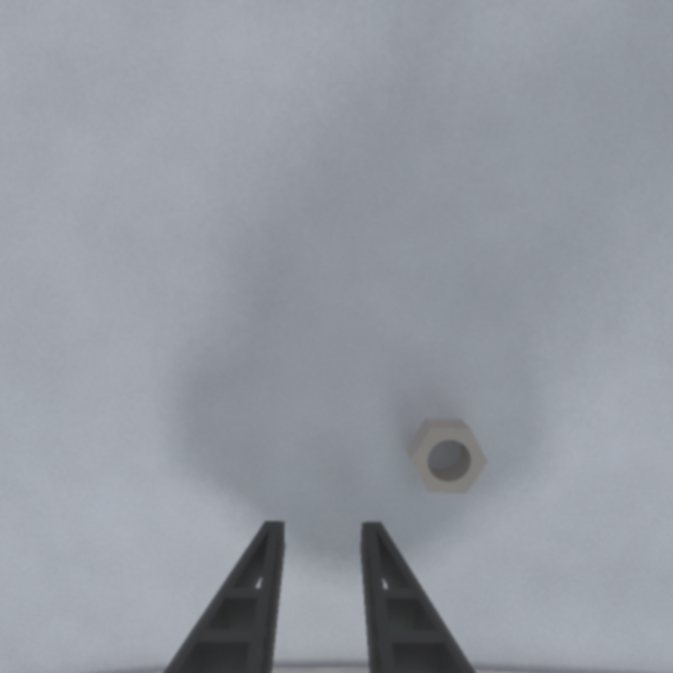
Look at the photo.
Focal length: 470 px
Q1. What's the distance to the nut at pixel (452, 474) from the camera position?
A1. 11.5 centimetres

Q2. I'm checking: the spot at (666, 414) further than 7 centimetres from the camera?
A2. yes

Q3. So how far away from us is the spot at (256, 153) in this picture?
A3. 11.4 centimetres

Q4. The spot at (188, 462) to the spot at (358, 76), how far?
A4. 10.2 centimetres

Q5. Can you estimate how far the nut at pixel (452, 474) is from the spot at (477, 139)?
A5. 8.0 centimetres

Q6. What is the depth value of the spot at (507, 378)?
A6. 11.8 centimetres

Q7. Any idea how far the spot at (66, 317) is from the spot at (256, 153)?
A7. 6.1 centimetres

